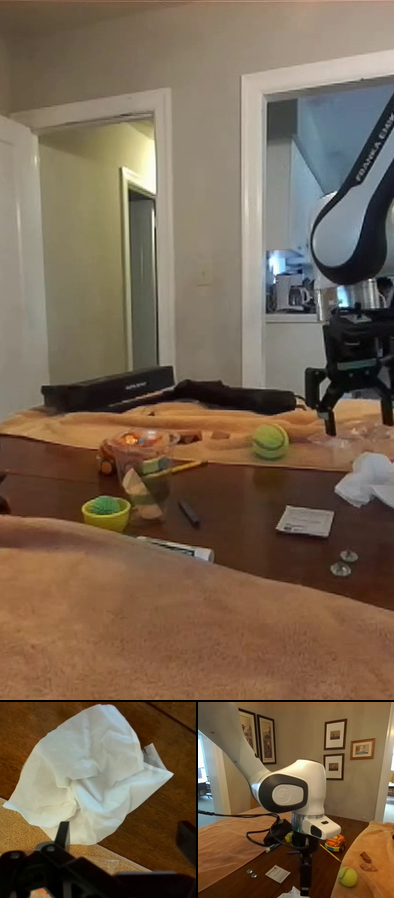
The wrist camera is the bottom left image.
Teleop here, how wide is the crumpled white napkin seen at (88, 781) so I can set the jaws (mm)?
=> That'd be about 149 mm.
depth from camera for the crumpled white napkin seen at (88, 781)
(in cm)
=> Roughly 20.8 cm.
